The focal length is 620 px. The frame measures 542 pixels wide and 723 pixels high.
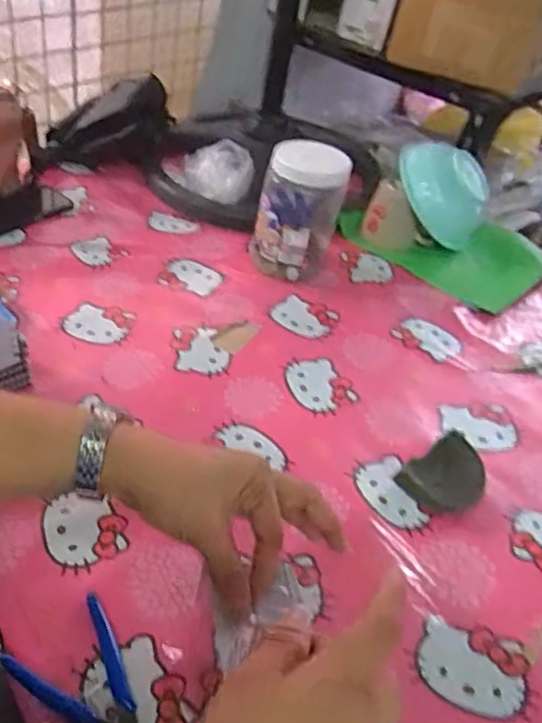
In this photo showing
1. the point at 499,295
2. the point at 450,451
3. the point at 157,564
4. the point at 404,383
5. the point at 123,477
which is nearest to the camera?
the point at 123,477

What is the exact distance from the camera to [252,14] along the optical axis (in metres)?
1.23

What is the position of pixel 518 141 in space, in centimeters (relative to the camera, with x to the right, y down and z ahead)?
(49.1, -45.2, 144.7)

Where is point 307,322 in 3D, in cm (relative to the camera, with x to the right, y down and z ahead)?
(3.6, -4.6, 80.1)

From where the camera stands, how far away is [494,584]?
0.57 meters

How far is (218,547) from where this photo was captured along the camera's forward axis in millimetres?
352

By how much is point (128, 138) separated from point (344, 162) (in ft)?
1.40

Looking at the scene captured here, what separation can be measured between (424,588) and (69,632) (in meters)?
0.30

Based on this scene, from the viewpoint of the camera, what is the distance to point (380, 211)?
3.155 ft

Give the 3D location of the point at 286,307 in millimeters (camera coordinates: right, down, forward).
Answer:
(10, -66, 811)

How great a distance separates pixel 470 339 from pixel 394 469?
266mm

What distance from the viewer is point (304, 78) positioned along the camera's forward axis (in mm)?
1504

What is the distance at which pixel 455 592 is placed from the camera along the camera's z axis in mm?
554

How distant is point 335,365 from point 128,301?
26.8 centimetres

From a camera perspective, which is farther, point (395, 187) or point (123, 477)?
point (395, 187)

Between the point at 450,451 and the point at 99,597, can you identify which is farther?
the point at 450,451

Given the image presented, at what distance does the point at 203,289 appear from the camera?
0.83 meters

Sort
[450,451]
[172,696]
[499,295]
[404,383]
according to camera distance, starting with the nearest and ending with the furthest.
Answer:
1. [172,696]
2. [450,451]
3. [404,383]
4. [499,295]

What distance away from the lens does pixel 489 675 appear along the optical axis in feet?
1.66

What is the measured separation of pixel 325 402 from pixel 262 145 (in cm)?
48.5

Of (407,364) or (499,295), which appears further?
(499,295)

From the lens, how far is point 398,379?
29.58 inches

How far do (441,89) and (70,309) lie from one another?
0.69 metres
